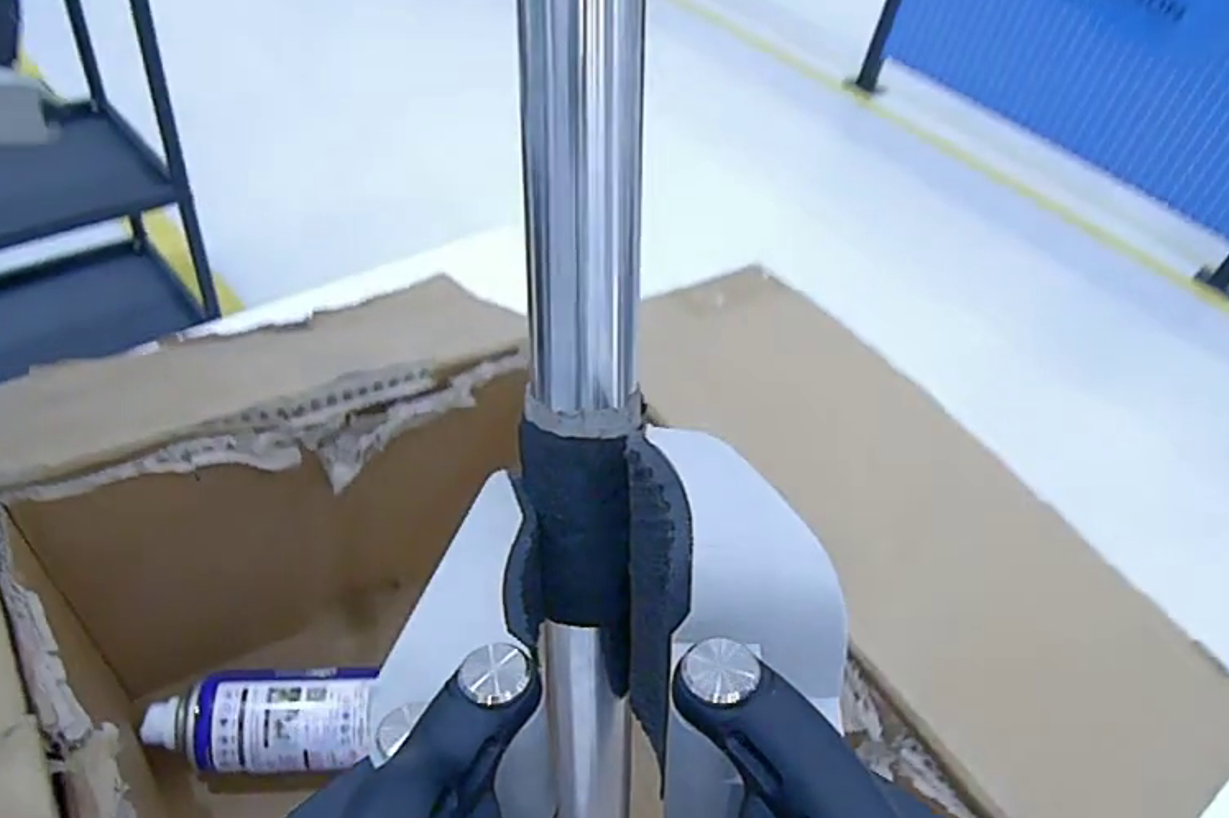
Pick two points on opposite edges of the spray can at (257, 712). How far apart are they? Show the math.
Actual span ≈ 4.2 cm
Edge pixels: (257, 672), (257, 776)
Span in the image = 776 - 672 = 104 px
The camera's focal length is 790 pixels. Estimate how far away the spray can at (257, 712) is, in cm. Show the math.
Depth = focal length · actual span / span in the image = 790 · 4.2 / 104 = 31.9 cm
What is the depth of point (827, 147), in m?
2.58
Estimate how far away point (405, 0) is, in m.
2.67
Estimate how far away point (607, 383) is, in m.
0.11
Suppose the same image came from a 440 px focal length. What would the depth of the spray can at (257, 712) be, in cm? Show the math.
Depth = focal length · actual span / span in the image = 440 · 4.2 / 104 = 17.8 cm
